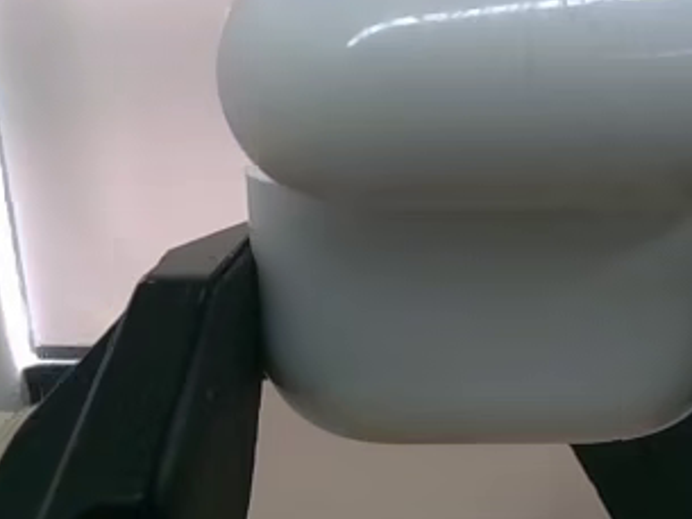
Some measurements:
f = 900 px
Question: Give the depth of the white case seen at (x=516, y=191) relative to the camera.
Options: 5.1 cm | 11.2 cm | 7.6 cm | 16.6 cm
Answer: 7.6 cm

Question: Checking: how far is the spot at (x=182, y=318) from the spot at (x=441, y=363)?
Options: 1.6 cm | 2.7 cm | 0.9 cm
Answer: 2.7 cm

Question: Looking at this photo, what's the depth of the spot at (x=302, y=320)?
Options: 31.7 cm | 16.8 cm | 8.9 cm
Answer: 8.9 cm

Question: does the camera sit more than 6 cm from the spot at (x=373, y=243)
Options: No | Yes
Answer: Yes

